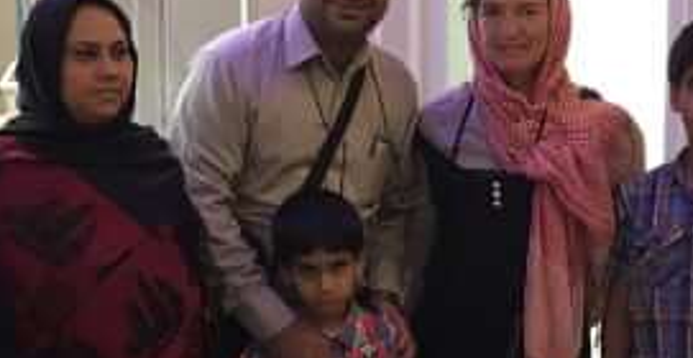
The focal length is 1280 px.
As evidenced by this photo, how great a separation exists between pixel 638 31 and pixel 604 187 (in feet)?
11.7

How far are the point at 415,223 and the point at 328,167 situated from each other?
195 millimetres

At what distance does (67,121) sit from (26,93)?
0.08 metres

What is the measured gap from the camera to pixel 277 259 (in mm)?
1971

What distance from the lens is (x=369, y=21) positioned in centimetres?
202

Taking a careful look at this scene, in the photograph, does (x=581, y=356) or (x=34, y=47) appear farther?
(x=581, y=356)

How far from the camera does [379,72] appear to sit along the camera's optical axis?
6.99 ft

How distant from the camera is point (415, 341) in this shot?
2084 mm

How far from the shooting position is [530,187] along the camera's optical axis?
1979 mm

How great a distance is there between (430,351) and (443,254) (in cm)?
16

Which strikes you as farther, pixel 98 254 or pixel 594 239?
pixel 594 239

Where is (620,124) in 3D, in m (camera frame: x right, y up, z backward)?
(0.44, 0.09, -2.11)

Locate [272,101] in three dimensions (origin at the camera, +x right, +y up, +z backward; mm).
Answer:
(-118, 124, -2036)

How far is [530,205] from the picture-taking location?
6.52 feet

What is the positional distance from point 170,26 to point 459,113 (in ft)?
8.18

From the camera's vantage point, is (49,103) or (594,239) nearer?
(49,103)

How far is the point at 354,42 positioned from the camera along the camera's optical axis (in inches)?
81.0

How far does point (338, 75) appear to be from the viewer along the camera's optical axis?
2.09 m

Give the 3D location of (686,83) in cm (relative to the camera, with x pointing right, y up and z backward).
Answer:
(52, 15, -201)

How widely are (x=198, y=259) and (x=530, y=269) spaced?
0.51m

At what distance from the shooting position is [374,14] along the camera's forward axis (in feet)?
6.62
